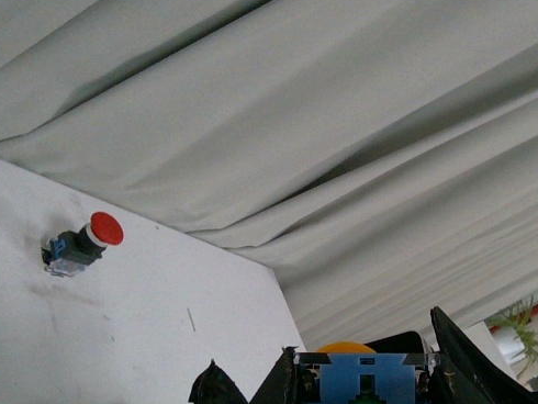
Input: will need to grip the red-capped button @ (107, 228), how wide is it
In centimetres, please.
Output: approximately 2.8 centimetres
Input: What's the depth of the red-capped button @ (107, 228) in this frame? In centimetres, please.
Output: approximately 43.9 centimetres
